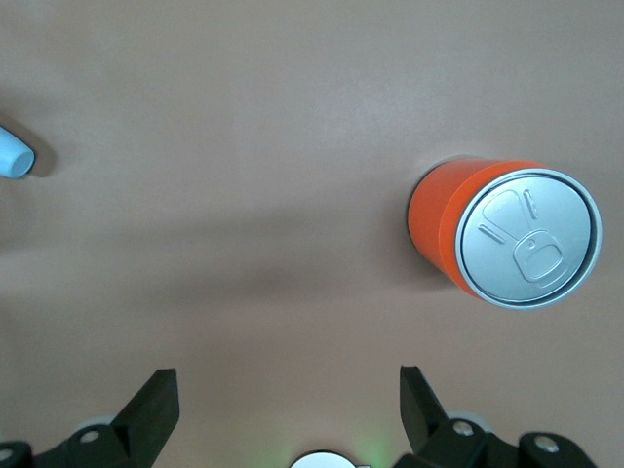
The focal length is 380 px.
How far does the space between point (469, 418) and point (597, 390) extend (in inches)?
9.22

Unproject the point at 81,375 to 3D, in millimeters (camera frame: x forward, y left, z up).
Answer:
(693, 432, -261)

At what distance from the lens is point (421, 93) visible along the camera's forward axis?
22.88 inches

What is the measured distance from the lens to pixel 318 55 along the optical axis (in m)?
0.572

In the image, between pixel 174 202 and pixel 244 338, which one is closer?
pixel 174 202

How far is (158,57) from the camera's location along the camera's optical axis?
0.576m

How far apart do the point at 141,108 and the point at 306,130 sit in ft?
0.863

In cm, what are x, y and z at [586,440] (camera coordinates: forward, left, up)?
(70.0, -50.9, -38.3)

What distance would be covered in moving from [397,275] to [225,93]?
1.335 feet

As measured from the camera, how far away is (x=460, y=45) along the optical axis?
1.856 feet

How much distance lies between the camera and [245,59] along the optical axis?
0.575 meters

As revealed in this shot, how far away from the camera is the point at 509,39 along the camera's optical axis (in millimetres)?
563

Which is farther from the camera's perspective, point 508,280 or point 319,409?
point 319,409

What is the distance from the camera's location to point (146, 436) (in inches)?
4.83

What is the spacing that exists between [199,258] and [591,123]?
668mm

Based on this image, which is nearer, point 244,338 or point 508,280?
point 508,280

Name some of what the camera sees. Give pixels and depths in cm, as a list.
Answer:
- cup (14,154): 56.3 cm
- orange can (501,239): 42.5 cm

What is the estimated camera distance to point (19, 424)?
2.351ft
